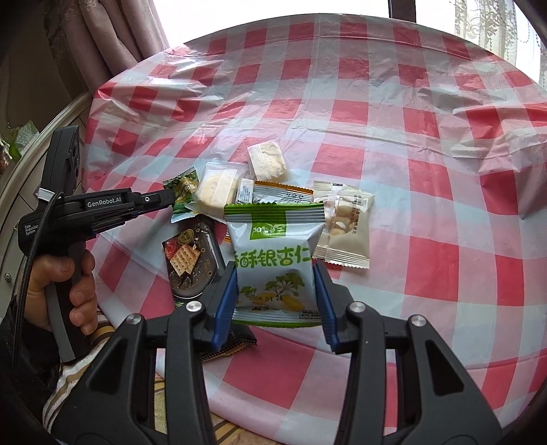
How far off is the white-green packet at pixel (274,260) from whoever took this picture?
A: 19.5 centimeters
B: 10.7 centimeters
B: 10.7 centimeters
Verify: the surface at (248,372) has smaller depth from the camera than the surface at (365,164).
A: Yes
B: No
A: Yes
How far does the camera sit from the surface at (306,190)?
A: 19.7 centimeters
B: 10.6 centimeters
A: 19.7 centimeters
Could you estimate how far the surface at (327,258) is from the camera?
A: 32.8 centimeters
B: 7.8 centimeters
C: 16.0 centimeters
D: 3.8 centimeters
C: 16.0 centimeters
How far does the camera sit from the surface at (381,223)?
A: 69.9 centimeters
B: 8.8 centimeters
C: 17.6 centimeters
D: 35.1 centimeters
C: 17.6 centimeters
